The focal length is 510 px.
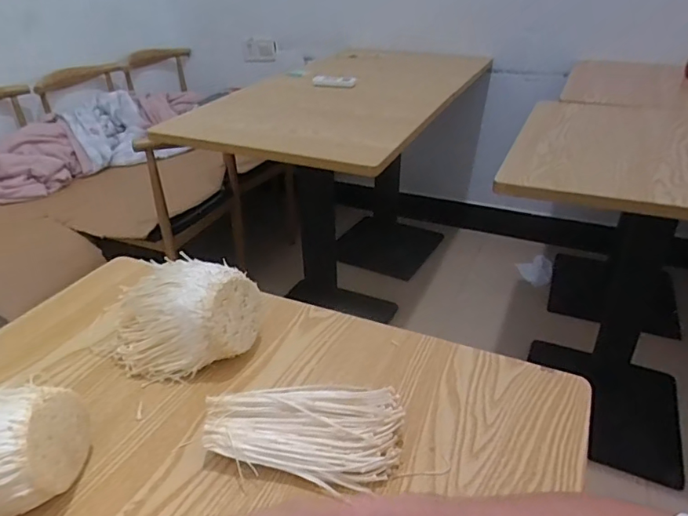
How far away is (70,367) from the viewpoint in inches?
19.95

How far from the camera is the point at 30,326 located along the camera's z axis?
1.890 ft

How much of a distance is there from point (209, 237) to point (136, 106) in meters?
0.734

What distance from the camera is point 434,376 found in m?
0.488

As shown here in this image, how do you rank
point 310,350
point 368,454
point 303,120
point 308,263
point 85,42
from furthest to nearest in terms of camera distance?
point 85,42 → point 308,263 → point 303,120 → point 310,350 → point 368,454

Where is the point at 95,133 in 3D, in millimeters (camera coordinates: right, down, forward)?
(-962, -481, 1955)

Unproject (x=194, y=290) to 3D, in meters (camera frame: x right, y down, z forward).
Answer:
(-0.140, 0.030, 0.471)

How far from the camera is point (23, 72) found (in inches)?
76.65

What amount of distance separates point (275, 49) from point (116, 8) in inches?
28.61

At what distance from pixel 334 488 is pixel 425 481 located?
0.070 metres

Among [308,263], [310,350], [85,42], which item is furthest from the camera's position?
[85,42]

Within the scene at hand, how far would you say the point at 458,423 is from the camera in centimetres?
43.9

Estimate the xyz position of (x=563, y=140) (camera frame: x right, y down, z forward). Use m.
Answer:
(0.481, -0.257, 1.107)

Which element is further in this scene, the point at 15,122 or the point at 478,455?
the point at 15,122

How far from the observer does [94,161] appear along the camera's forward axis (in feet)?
6.206

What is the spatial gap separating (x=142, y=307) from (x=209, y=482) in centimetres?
18.3

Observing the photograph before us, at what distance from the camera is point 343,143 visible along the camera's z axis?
45.61 inches

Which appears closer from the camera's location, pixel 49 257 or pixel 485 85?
pixel 49 257

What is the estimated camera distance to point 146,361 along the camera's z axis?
0.491 m

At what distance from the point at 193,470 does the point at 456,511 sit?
223 mm

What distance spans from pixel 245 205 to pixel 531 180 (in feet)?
4.935

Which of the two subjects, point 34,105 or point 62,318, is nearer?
point 62,318

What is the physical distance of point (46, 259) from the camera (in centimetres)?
142.7
